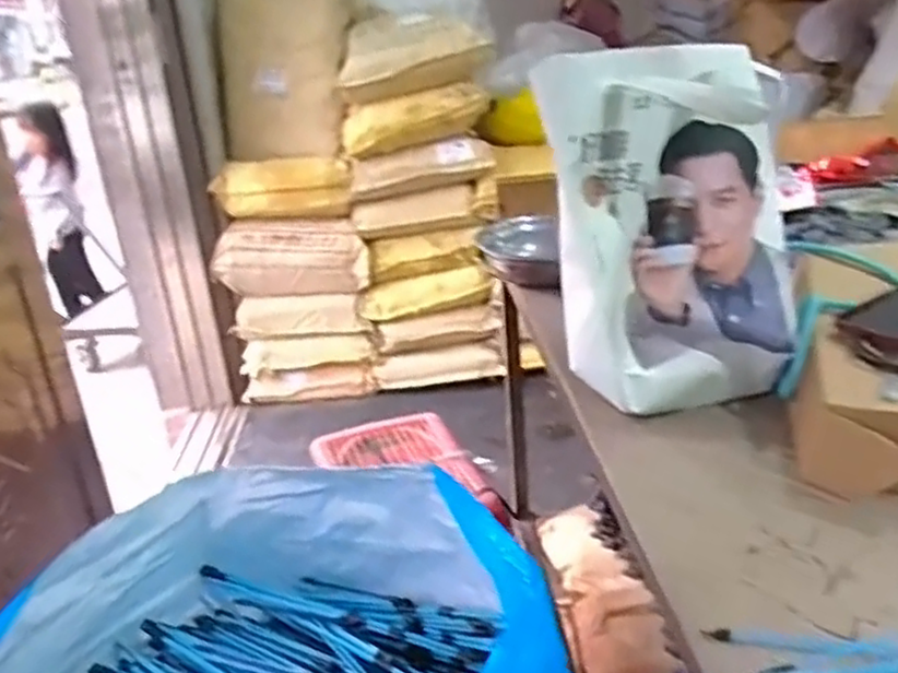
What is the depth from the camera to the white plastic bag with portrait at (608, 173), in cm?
74.6
